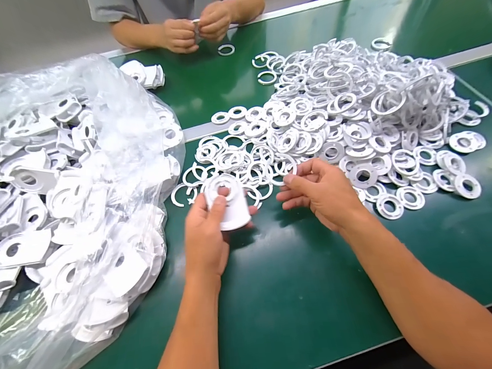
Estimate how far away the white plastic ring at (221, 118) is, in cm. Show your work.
Opposite edges: (211, 118), (229, 118)
Physical size ≈ 4.5 cm
Apparent size = 229 − 211 = 18 px
Focal length ≈ 210 px
Depth = focal length × physical size / apparent size = 210 × 4.5 / 18 = 52.5 cm
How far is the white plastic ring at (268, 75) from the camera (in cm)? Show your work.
Opposite edges: (257, 77), (277, 77)
Physical size ≈ 5.4 cm
Apparent size = 277 − 257 = 20 px
Depth = focal length × physical size / apparent size = 210 × 5.4 / 20 = 56.7 cm
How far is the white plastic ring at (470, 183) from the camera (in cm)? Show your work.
Opposite edges: (454, 186), (481, 186)
Physical size ≈ 4.7 cm
Apparent size = 481 − 454 = 27 px
Depth = focal length × physical size / apparent size = 210 × 4.7 / 27 = 36.6 cm
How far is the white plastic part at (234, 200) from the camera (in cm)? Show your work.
Opposite edges: (218, 175), (233, 230)
Physical size ≈ 8.8 cm
Apparent size = √((233 − 218)² + (230 − 175)²) = 57 px
Depth = focal length × physical size / apparent size = 210 × 8.8 / 57 = 32.4 cm
